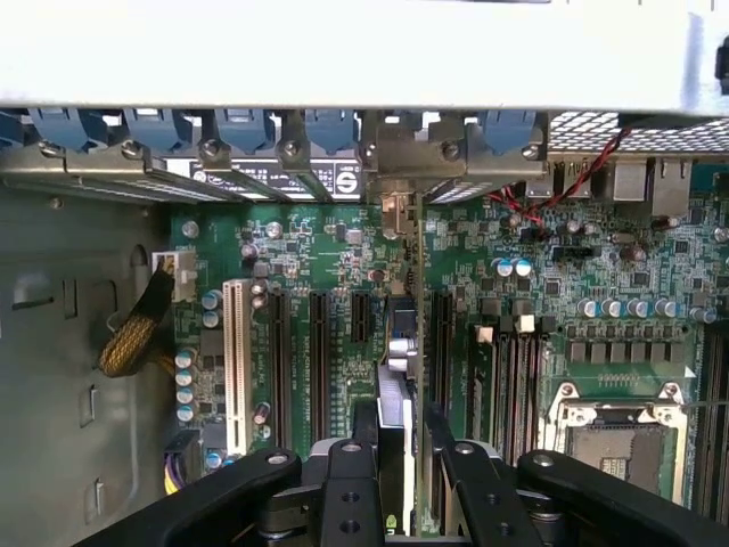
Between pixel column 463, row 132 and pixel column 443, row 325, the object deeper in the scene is pixel column 443, row 325.
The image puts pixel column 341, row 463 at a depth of 9.9 centimetres.
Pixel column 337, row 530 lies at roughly 7.3 centimetres from the camera.
